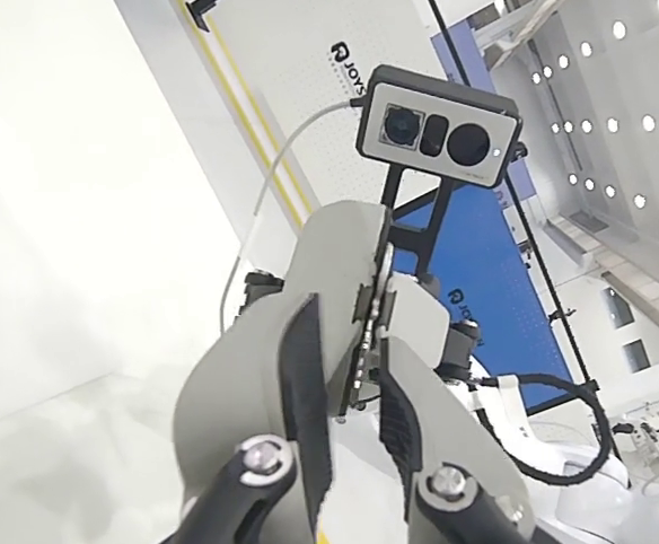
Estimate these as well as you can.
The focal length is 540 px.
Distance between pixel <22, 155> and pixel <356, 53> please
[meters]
2.81 meters
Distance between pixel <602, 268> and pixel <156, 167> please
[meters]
7.15 meters
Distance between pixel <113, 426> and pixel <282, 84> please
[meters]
2.96 meters
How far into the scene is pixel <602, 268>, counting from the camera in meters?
6.71 meters
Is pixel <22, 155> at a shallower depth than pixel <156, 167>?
yes
